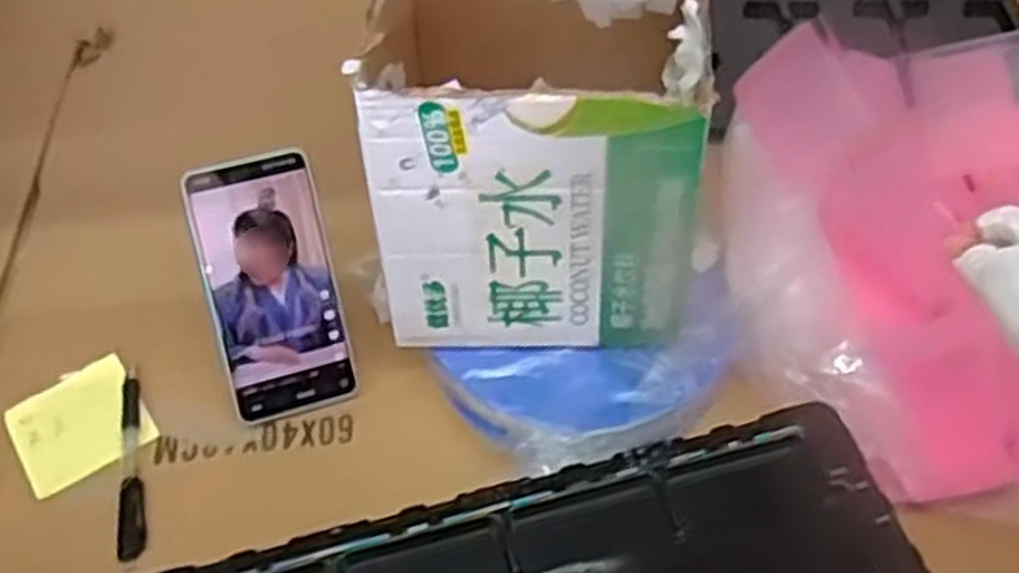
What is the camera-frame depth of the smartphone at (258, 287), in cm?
64.3
